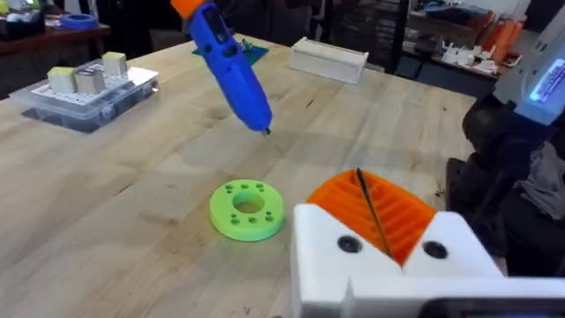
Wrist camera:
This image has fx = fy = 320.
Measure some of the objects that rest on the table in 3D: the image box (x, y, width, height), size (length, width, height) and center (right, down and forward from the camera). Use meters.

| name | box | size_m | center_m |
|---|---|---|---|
| green ring | [209, 179, 76, 62] | [0.083, 0.082, 0.022] | [-0.042, 0.062, 0.376] |

